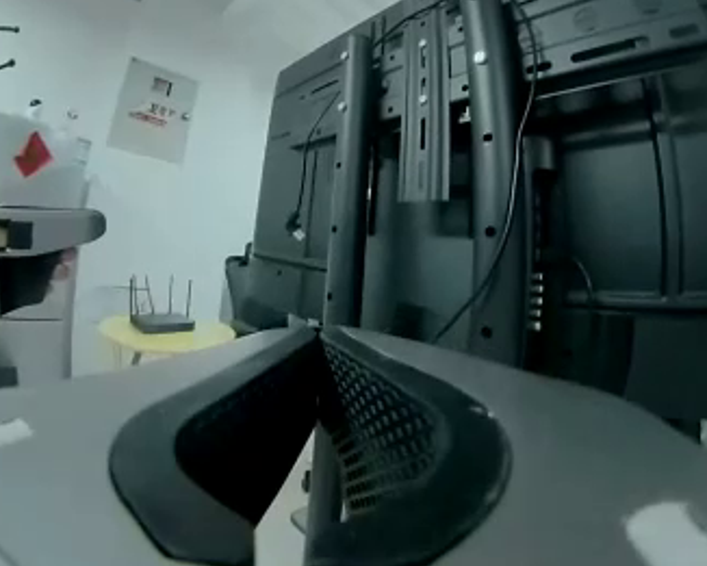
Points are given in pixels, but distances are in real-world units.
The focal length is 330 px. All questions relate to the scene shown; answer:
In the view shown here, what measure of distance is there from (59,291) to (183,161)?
1.065 m

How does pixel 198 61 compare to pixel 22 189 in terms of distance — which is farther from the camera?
pixel 198 61

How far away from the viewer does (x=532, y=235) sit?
354mm

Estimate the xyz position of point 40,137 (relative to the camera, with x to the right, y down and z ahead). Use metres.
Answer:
(-1.322, -0.507, 0.923)

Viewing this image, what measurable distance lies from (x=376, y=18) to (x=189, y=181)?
168.3 centimetres

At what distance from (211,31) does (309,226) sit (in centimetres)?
207.8

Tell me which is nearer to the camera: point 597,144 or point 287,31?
point 597,144

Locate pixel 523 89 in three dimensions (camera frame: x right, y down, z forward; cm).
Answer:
(19.1, -19.3, 29.3)

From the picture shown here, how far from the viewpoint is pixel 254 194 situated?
2.230m

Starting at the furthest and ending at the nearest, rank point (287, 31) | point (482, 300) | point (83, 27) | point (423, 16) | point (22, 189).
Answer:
point (287, 31), point (83, 27), point (22, 189), point (423, 16), point (482, 300)

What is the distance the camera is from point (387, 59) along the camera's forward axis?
42.8cm

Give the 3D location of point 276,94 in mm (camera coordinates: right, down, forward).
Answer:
(-226, -549, 837)

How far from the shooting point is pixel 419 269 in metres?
0.462

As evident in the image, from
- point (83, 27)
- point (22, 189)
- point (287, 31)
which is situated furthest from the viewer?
point (287, 31)

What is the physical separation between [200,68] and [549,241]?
2.273m

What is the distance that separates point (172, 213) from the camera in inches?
71.09

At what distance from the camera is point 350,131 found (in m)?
0.425

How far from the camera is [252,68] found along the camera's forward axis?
6.597 feet

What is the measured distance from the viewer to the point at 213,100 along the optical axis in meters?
1.834

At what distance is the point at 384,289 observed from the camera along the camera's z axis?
503 mm

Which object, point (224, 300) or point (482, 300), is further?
point (224, 300)

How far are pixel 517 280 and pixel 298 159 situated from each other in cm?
59.4

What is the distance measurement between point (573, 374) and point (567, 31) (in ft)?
1.209
